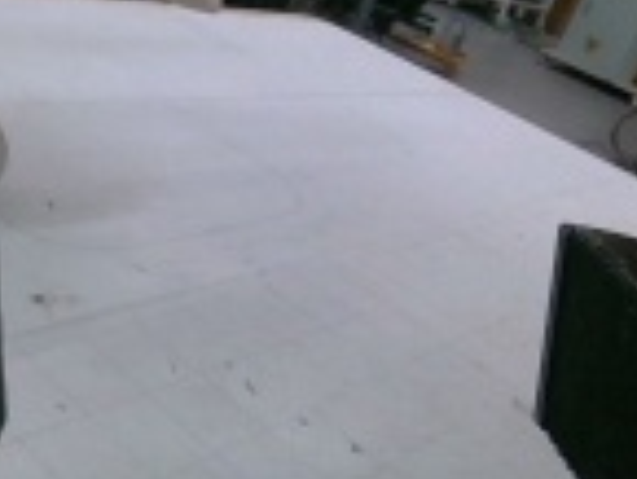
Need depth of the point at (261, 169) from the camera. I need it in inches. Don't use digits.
Sixteen inches.
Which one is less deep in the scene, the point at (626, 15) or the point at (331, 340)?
The point at (331, 340).
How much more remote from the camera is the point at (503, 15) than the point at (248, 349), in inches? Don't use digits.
One hundred seventy-eight inches.
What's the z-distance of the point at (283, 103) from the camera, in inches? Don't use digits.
Twenty inches.
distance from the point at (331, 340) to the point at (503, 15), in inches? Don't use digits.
One hundred eighty-six inches.
